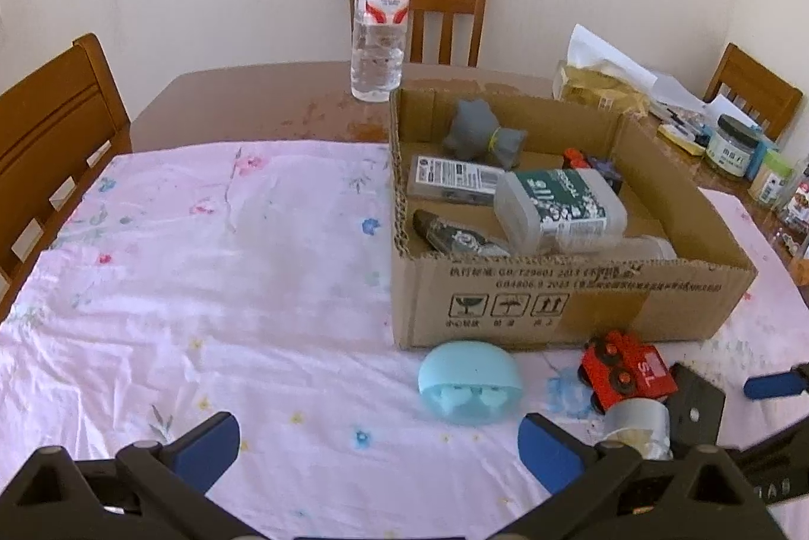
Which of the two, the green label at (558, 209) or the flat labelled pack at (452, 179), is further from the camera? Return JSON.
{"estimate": "flat labelled pack"}

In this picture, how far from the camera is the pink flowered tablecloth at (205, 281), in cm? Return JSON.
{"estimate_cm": 29.5}

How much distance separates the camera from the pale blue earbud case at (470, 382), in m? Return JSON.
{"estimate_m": 0.232}

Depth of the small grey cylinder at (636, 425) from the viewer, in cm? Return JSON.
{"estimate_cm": 19.6}

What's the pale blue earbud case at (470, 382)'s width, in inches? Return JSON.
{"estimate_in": 2.3}

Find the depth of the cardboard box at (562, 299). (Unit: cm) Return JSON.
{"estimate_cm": 23.4}

